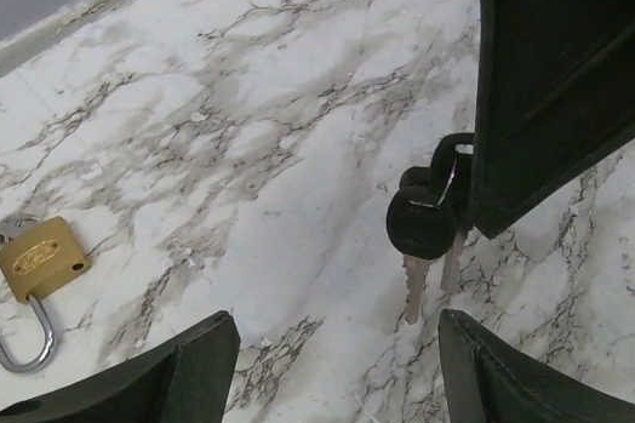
**If I draw an arrow from the brass padlock to the gripper, does it point left or right?
[A] right
[B] left**
A

**If a robot correctly reported which side of the key at column 421, row 219 the brass padlock is on, what did it report, left or right?
[A] right
[B] left**
B

**Suppose a leash fixed at the camera lets a toy go as far as the brass padlock at most. Could the toy get to the key at column 421, row 219?
[A] no
[B] yes**
B

